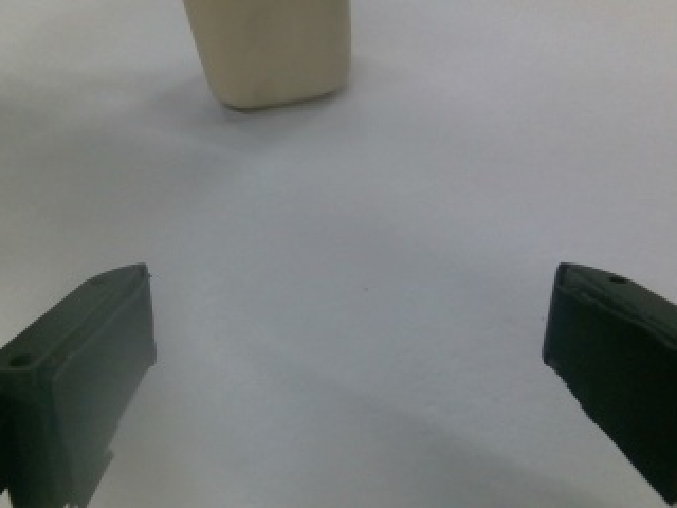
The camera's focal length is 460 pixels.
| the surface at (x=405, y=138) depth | 9.2 in |
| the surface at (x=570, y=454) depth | 5.2 in |
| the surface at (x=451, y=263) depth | 7.0 in |
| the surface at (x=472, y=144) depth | 8.9 in |
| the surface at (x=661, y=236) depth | 7.1 in |
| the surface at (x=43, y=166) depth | 9.4 in |
